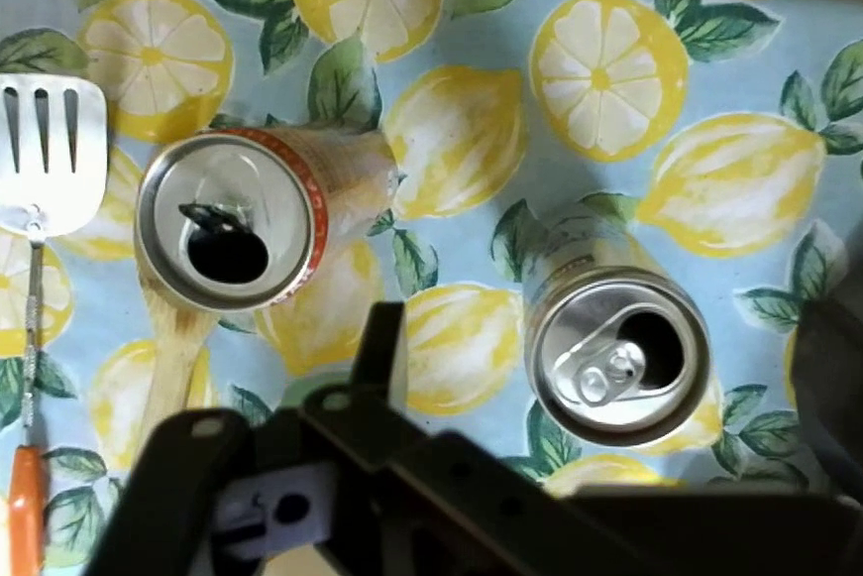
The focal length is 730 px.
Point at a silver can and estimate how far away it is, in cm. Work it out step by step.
Location: (615, 328)
Endpoints: (537, 396), (666, 276)
Apparent size = √((666 - 537)² + (396 - 276)²) = 176 px
True size ≈ 5.3 cm
Depth = focal length · true size / apparent size = 730 · 5.3 / 176 = 22.0 cm
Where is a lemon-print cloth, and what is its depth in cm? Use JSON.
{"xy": [761, 120], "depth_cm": 35.1}
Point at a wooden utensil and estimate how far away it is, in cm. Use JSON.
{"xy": [183, 325], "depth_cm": 37.8}
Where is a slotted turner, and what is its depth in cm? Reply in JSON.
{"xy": [30, 162], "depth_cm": 35.8}
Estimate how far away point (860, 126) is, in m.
0.349
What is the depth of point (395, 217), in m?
0.371
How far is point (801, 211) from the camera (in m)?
0.359
